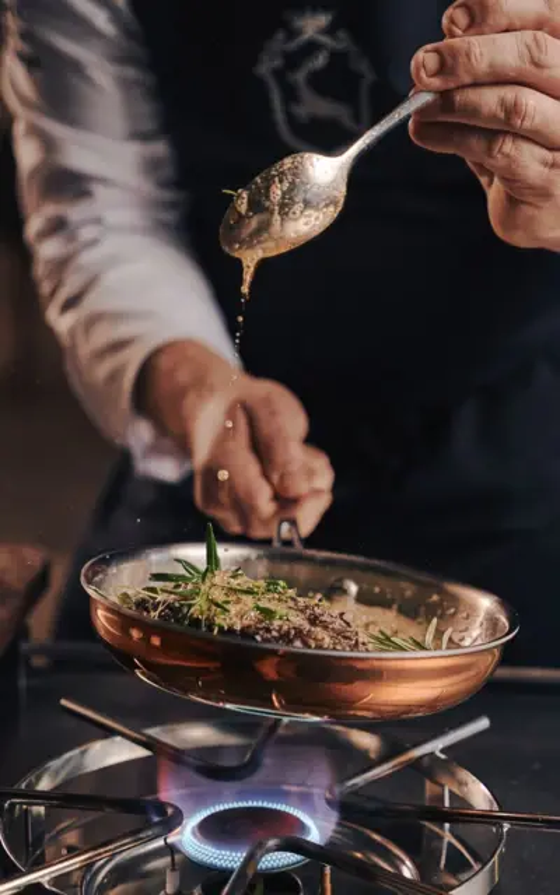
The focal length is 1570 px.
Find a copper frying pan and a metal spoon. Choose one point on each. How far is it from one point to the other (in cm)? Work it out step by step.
Copper frying pan: pixel (304, 666), depth ≈ 74.5 cm
Metal spoon: pixel (298, 195), depth ≈ 89.1 cm
Difference in the image plane ≈ 24.7 cm
Depth difference = 89.1 - 74.5 = 14.6 cm
Straight-line distance = √(difference in the image plane² + depth difference²) = √(24.7² + 14.6²) = 28.7 cm
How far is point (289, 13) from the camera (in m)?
1.071
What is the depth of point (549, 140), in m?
0.892
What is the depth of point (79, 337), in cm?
111.9
